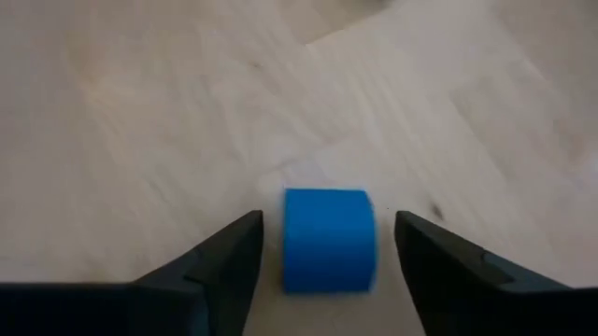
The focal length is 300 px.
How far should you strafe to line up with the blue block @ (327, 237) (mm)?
2 millimetres to the left
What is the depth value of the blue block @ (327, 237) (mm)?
~94 millimetres
